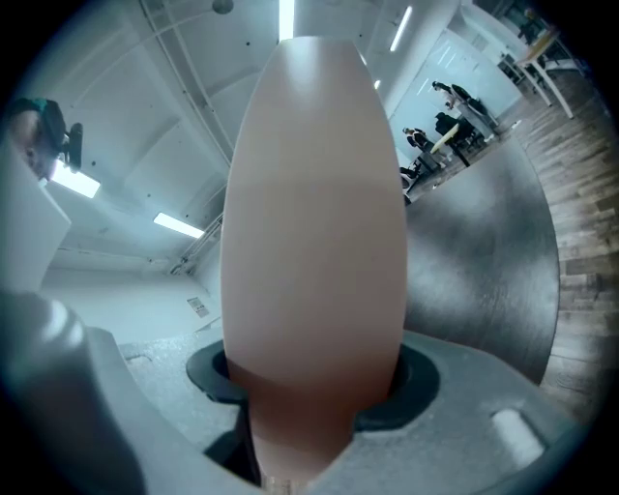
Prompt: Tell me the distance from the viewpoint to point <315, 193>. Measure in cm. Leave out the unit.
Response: 11.7

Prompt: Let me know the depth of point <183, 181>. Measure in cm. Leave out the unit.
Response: 205.9

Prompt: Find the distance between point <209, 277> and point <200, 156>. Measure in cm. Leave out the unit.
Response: 323.1

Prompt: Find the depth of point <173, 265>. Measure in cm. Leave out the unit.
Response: 283.3

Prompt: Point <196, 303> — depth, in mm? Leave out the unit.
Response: 3066

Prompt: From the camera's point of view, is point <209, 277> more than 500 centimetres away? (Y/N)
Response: N

